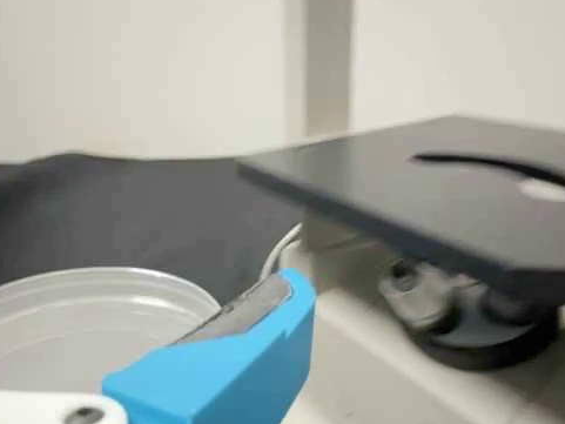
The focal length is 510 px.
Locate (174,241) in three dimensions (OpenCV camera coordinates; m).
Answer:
(-0.145, 0.039, 0.679)

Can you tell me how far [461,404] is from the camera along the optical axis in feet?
0.743

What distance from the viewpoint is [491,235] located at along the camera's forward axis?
0.172 m

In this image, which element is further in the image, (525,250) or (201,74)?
(201,74)

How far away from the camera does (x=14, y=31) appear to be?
3.400 feet

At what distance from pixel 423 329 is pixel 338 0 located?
0.679ft

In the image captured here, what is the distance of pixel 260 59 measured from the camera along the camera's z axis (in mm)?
1044

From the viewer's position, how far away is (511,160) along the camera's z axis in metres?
0.262

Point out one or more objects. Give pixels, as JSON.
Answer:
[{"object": "dish", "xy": [61, 324]}]

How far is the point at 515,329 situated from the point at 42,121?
3.600ft

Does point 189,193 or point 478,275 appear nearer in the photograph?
point 478,275

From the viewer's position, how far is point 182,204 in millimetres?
816

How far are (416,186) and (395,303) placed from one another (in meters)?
0.053

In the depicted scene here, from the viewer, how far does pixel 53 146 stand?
1124 mm

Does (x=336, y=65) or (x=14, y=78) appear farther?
(x=14, y=78)

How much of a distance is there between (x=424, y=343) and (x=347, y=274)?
3.30 inches

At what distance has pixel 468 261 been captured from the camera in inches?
6.40

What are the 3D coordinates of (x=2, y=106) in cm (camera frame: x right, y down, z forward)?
(-59.4, -22.4, 109.5)
